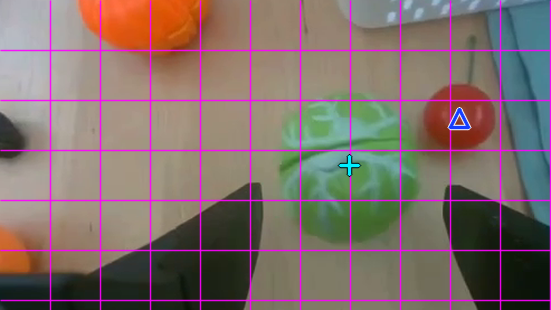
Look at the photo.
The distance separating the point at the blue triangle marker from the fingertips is 0.057 m.
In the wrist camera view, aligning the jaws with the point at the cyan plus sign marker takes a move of 0.001 m left and 0.013 m up.
